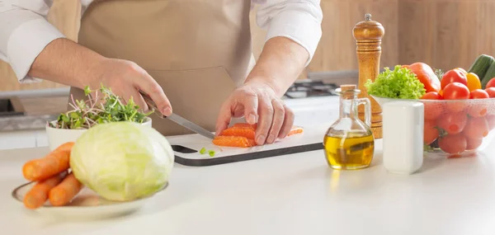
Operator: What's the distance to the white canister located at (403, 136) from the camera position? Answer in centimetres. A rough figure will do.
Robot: 188 centimetres
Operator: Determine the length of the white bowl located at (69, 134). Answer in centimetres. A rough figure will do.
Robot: 19 centimetres
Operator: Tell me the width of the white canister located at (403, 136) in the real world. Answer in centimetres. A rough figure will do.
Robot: 7 centimetres
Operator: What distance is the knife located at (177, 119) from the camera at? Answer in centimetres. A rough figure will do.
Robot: 214 centimetres
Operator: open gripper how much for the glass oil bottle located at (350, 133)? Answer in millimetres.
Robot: 87 millimetres
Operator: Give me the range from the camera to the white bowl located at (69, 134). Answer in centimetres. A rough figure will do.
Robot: 185 centimetres
